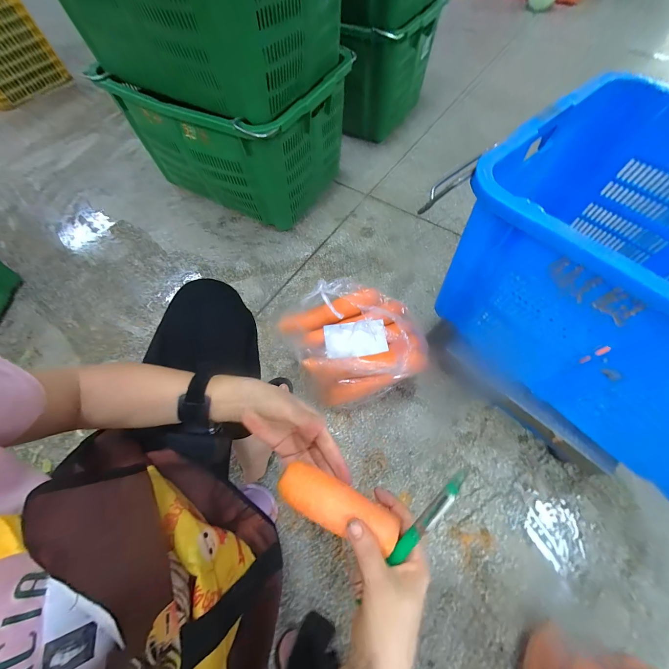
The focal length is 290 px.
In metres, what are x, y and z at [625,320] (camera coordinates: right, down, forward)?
(0.374, -0.019, 0.367)

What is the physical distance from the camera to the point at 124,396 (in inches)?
12.63

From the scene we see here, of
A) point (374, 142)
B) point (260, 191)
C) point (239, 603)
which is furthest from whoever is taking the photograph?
point (374, 142)

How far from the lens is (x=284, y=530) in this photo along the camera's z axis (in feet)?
2.043

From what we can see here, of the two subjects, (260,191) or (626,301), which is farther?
(260,191)

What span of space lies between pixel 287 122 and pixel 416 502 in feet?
3.146

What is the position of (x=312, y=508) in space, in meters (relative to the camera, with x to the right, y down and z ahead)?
(-0.021, 0.168, 0.274)

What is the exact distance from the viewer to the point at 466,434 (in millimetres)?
700

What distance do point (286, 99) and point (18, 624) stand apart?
967 mm

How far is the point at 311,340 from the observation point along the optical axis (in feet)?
2.060

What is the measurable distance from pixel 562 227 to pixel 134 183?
146.6cm

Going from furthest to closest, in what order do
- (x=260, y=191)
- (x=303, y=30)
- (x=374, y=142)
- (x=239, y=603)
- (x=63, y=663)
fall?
(x=374, y=142) → (x=260, y=191) → (x=303, y=30) → (x=239, y=603) → (x=63, y=663)

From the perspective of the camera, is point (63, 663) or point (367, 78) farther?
point (367, 78)

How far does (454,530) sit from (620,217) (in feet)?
2.613

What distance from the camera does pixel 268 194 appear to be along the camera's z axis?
918 mm

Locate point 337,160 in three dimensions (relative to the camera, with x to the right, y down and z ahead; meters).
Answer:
(0.010, -0.644, 1.052)

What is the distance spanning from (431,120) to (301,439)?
1548mm

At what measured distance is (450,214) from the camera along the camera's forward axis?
1.040 meters

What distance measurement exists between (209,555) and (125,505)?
11.8 centimetres

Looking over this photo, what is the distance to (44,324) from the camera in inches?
35.69

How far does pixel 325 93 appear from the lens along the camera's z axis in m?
0.784

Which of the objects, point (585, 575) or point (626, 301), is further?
point (585, 575)

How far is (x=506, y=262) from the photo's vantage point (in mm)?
450
